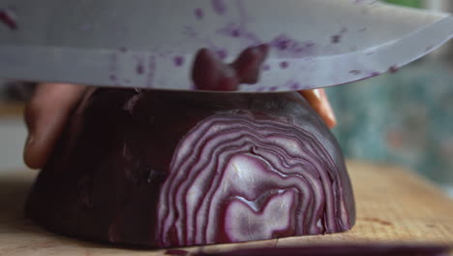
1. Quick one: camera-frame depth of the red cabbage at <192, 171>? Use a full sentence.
The depth of the red cabbage at <192, 171> is 34.6 centimetres.
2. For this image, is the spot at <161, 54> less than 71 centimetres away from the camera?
Yes
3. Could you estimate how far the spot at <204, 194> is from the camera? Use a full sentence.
The spot at <204, 194> is at a depth of 34.5 centimetres.
